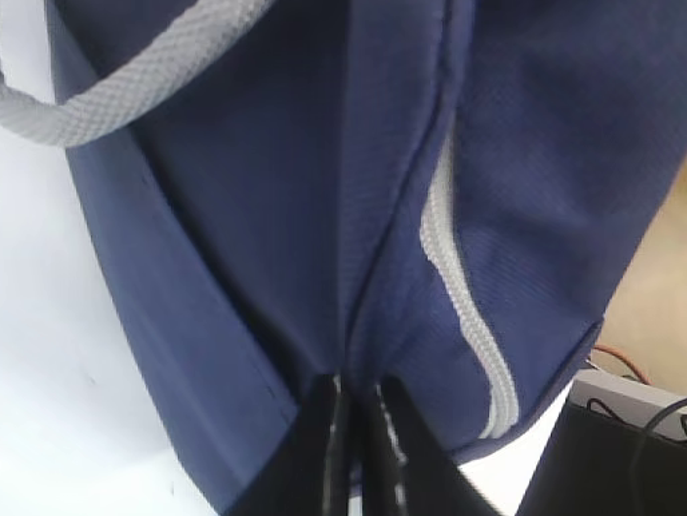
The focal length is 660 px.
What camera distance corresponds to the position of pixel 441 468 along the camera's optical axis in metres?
0.09

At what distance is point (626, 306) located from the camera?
47.82 inches

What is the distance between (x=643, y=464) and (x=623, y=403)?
149 millimetres

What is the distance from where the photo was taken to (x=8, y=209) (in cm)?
28.2

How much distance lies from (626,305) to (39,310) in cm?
114.1

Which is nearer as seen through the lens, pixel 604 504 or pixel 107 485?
pixel 107 485

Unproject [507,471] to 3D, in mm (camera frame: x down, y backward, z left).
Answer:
(103, -320, -79)

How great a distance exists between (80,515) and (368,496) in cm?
20.9

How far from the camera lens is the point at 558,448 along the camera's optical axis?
710 millimetres

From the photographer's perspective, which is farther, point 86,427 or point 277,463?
point 86,427

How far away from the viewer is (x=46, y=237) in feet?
0.93

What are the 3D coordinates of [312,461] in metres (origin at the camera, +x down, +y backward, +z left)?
(0.027, -0.088, 0.004)

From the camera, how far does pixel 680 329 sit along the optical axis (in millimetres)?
1247

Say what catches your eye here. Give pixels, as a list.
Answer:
- grey zipper [457,292]

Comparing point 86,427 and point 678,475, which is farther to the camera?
point 678,475

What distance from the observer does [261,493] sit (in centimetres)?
8.1

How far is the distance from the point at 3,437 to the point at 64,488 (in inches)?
1.25

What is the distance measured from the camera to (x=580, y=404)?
0.84m
